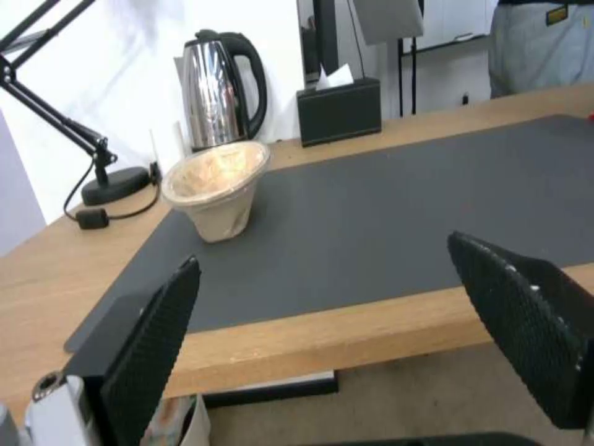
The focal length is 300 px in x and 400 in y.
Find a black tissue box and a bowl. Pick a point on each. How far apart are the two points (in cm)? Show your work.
Black tissue box: pixel (343, 112), depth ≈ 71.9 cm
Bowl: pixel (209, 174), depth ≈ 48.4 cm
Gap across the image ≈ 28.8 cm
Depth gap = 71.9 - 48.4 = 23.5 cm
Total distance = √(gap across the image² + depth gap²) = √(28.8² + 23.5²) = 37.2 cm
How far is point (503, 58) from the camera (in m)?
1.074
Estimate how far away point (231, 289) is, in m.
0.302
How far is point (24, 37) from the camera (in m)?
0.579
